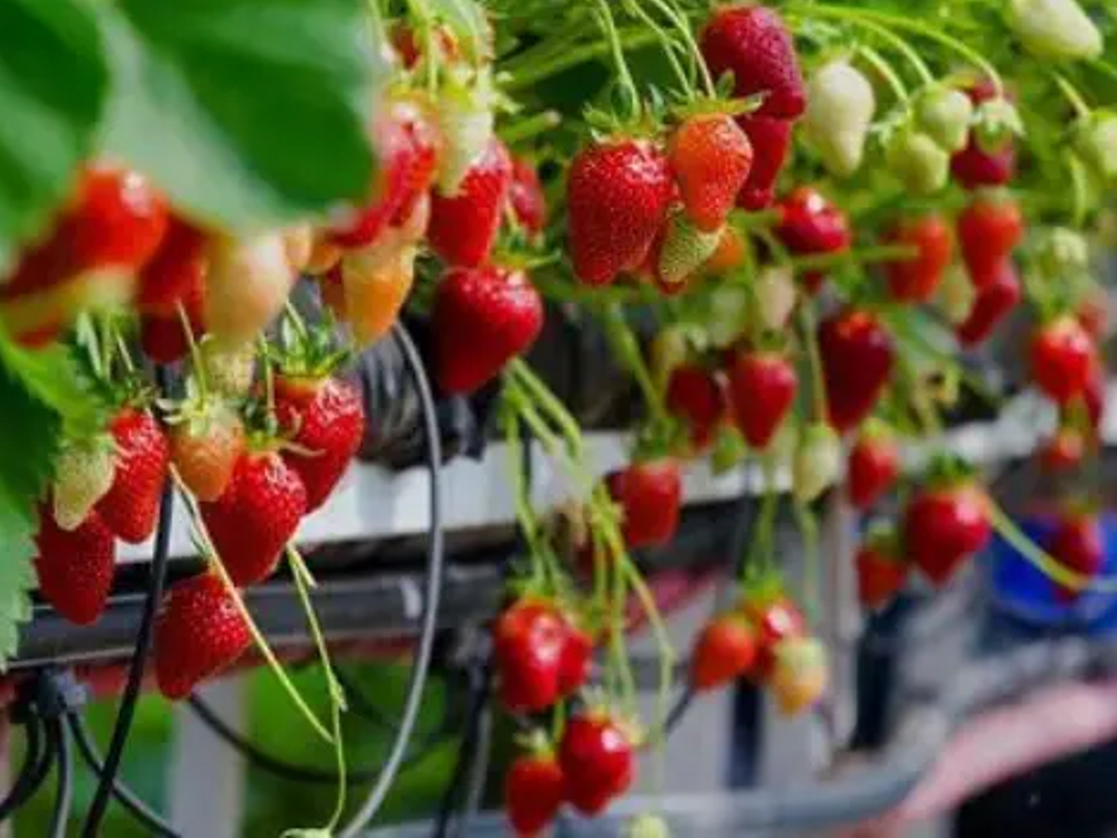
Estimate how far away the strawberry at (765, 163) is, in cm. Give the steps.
Opposite edges: (758, 113), (757, 210)
Physical size ≈ 3.0 cm
Size in the image = √((758 - 757)² + (210 - 113)²) = 97 px
Focal length ≈ 3800 px
Depth = focal length × physical size / size in the image = 3800 × 3.0 / 97 = 117.5 cm
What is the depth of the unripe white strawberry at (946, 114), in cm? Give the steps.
Opposite edges: (947, 85), (947, 152)
Physical size ≈ 2.2 cm
Size in the image = 152 - 85 = 67 px
Depth = focal length × physical size / size in the image = 3800 × 2.2 / 67 = 124.8 cm
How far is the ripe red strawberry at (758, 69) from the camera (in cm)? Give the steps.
Opposite edges: (758, 3), (758, 115)
Physical size ≈ 3.3 cm
Size in the image = 115 - 3 = 112 px
Depth = focal length × physical size / size in the image = 3800 × 3.3 / 112 = 112.0 cm
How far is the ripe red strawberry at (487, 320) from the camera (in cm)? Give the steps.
Opposite edges: (478, 266), (478, 390)
Physical size ≈ 4.0 cm
Size in the image = 390 - 266 = 124 px
Depth = focal length × physical size / size in the image = 3800 × 4.0 / 124 = 122.6 cm
